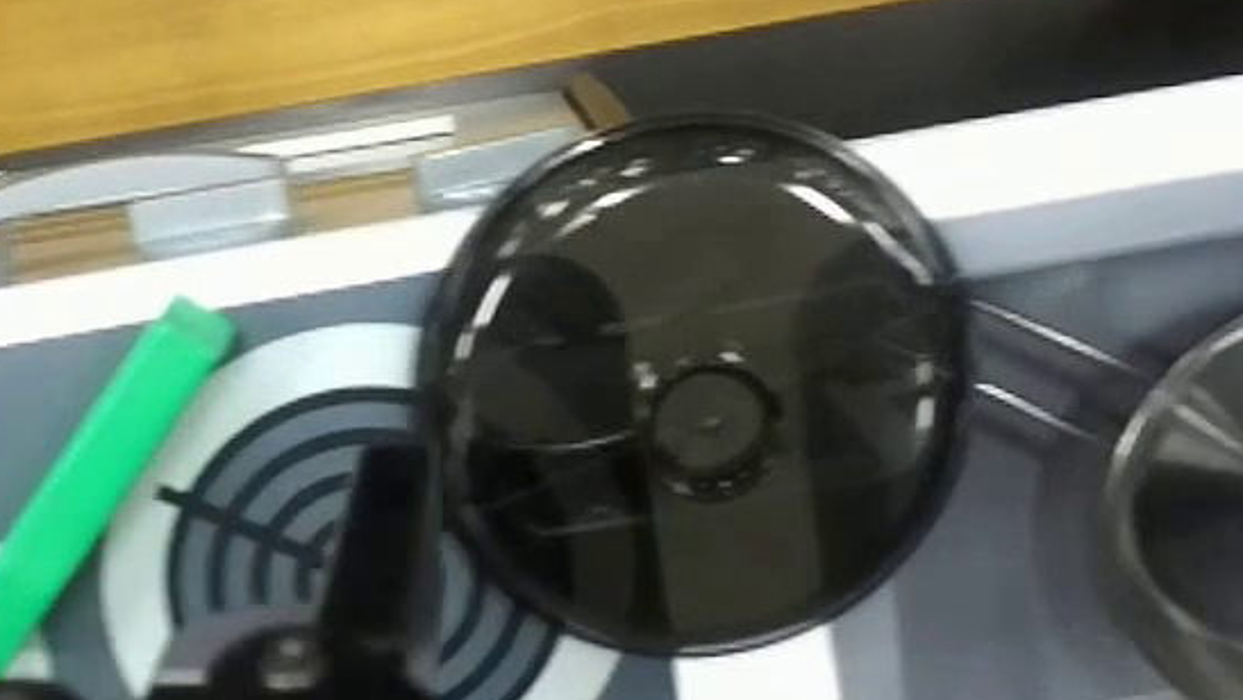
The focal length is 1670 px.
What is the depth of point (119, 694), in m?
0.378
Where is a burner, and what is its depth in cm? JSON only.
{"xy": [260, 507], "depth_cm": 36.9}
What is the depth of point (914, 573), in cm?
45.2
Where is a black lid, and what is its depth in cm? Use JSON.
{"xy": [694, 367], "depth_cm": 34.8}
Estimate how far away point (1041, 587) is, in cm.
45.9
